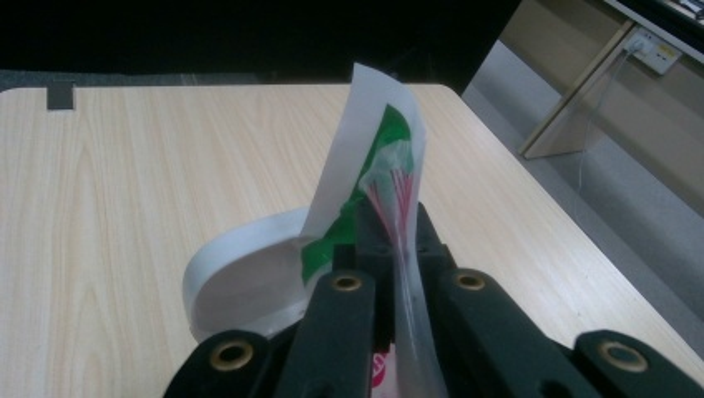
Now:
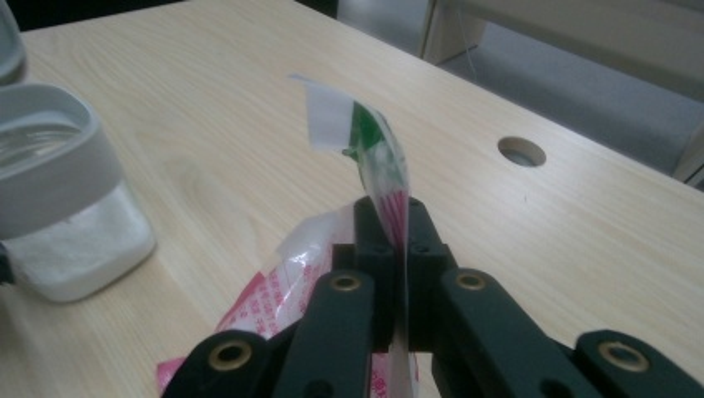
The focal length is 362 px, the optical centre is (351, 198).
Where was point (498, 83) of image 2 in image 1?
[597, 201]
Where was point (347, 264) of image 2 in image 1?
on the gripper
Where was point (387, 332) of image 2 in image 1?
on the gripper
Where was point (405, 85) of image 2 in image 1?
[585, 287]
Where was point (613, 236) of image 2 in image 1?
out of view
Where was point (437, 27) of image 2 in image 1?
[559, 125]
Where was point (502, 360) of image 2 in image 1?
on the gripper
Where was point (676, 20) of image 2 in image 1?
out of view
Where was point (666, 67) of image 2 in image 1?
out of view
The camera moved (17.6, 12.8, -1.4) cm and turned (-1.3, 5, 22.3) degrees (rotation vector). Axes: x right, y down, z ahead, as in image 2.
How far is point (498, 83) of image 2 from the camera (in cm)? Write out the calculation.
Match in image 1: (597, 201)
Lens distortion: small
Corrected for the turn = (597, 201) rotated by (1.3, -5, -22.3) degrees = (537, 110)
Parallax in x = 537 - 498 = 39 px
Pixels from centre = 537 - 351 = 186 px
Depth = (focal length * move right - pixels from centre * move ahead) / parallax = (362 * 17.6 - 186 * (-1.4)) / 39 = (6371.2 - (-260.4)) / 39 = 6631.6 / 39 = 170.0 cm
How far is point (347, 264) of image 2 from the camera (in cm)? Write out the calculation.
Match in image 1: it moves with the camera, so can't triangulate
Depth by eye: about 8.4 cm
